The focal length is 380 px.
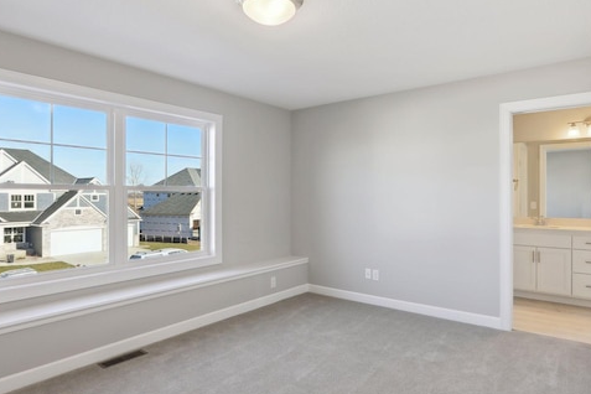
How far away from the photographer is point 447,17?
249 centimetres

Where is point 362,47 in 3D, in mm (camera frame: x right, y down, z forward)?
(540, -1193, 3039)

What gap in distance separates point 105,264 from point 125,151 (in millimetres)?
1044

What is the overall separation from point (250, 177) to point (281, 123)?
0.94 metres

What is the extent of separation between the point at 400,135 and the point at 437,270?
60.7 inches

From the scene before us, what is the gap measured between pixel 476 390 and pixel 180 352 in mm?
2293

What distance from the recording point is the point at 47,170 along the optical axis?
126 inches

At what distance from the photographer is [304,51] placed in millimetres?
3142

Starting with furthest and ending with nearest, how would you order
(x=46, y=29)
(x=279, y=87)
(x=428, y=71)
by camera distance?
(x=279, y=87) → (x=428, y=71) → (x=46, y=29)

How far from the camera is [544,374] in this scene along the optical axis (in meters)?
2.65

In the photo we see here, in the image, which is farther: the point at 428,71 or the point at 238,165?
the point at 238,165

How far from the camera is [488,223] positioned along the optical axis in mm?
3645

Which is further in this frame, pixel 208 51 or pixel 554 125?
pixel 554 125

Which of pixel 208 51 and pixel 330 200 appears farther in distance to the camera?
pixel 330 200

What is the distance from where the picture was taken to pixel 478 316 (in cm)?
370

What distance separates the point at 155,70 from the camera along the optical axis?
3684mm

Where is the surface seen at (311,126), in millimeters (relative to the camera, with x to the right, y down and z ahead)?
(225, -930, 5090)

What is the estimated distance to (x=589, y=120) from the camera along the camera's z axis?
4.56 metres

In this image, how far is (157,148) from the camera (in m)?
3.97

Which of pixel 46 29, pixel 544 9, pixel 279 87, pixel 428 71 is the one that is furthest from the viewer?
pixel 279 87

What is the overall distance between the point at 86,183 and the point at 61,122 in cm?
54

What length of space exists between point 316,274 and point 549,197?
10.7 ft

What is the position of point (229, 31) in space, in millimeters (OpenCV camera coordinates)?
(-466, -1191, 2800)
